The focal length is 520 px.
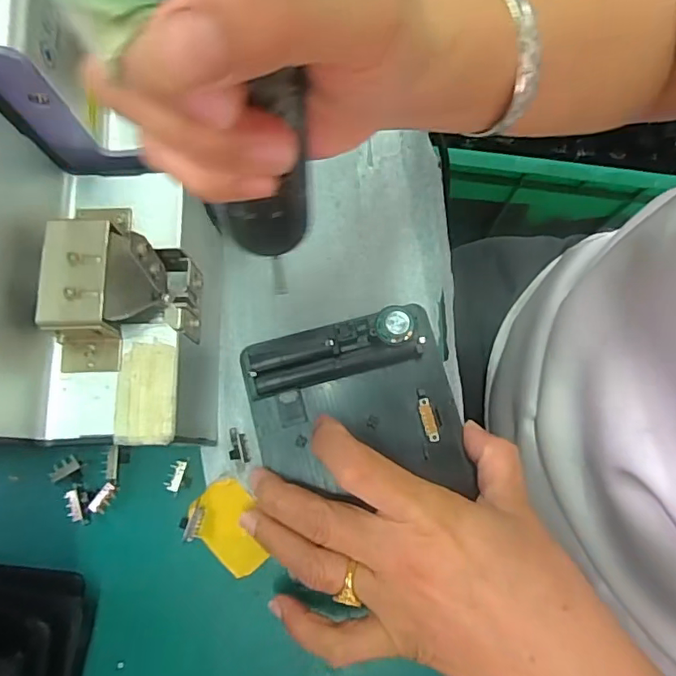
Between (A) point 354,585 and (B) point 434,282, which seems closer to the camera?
(A) point 354,585

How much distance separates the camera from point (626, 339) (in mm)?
280

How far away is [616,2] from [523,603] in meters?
0.263

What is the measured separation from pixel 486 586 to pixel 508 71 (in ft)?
0.685

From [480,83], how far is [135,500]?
0.261 meters

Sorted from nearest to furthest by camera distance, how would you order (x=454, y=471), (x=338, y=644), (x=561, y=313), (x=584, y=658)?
(x=584, y=658)
(x=338, y=644)
(x=454, y=471)
(x=561, y=313)

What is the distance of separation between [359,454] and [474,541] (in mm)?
59

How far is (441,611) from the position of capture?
0.215 meters

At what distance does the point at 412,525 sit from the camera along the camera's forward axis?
223 mm

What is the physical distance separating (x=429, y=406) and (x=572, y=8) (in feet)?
0.649

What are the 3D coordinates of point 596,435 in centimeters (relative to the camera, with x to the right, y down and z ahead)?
(15.1, 5.7, 30.2)

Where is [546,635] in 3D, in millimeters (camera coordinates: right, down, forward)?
(80, 114, 200)

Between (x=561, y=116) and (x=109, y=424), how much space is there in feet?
0.871

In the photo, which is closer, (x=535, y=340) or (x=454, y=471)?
(x=454, y=471)

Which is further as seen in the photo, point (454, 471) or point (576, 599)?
point (454, 471)

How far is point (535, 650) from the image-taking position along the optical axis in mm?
199

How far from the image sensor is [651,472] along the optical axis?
0.851 ft

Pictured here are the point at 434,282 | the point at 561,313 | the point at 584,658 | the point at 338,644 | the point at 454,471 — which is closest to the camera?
the point at 584,658

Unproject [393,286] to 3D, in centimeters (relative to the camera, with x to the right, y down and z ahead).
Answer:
(3.3, -3.1, 31.2)

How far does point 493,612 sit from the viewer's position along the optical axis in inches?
8.10

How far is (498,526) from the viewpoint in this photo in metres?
0.225

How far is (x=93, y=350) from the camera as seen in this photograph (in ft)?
0.728

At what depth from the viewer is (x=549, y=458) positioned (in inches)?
13.42
